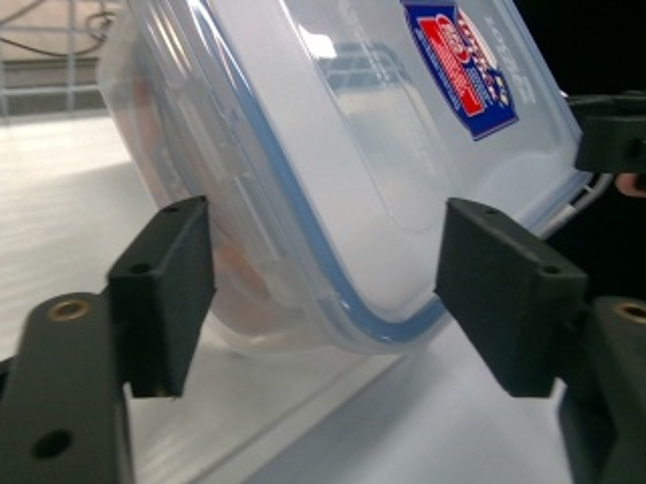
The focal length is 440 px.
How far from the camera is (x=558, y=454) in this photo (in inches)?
17.46

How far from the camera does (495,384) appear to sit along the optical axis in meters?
0.47

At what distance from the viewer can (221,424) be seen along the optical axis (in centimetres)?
31.0

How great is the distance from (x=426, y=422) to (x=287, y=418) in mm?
142

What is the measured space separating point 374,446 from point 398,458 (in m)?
0.02

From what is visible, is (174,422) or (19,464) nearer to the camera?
(19,464)

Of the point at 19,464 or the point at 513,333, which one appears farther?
the point at 513,333

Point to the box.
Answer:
[352,152]

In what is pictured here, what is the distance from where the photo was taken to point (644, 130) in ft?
0.76

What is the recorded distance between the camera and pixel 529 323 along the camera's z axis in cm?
8.3

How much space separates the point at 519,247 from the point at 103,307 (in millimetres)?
77

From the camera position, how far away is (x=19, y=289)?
31.0 cm

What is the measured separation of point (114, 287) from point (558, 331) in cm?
8.1

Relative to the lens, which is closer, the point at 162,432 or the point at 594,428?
the point at 594,428

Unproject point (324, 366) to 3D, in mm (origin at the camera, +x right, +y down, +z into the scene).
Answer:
(0, 107, 377)

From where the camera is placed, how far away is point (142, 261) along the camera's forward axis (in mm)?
81

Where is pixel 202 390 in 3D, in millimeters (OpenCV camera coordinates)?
(-90, 110, 320)

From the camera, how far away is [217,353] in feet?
1.12
